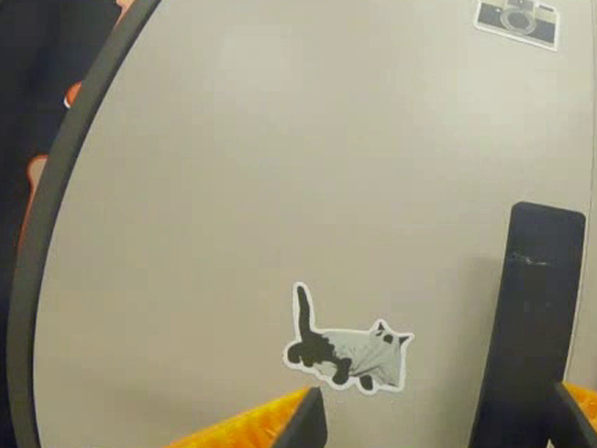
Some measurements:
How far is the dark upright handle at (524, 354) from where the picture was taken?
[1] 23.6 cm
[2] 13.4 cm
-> [2] 13.4 cm
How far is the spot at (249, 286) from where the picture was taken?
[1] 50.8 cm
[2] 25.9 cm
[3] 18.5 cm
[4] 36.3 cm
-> [3] 18.5 cm
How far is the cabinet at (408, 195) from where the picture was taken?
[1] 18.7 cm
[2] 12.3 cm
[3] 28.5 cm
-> [1] 18.7 cm
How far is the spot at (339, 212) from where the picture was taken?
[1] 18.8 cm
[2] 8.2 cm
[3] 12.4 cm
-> [1] 18.8 cm
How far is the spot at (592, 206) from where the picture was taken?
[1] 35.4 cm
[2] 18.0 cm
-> [2] 18.0 cm
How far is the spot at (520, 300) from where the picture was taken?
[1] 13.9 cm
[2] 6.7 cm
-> [1] 13.9 cm
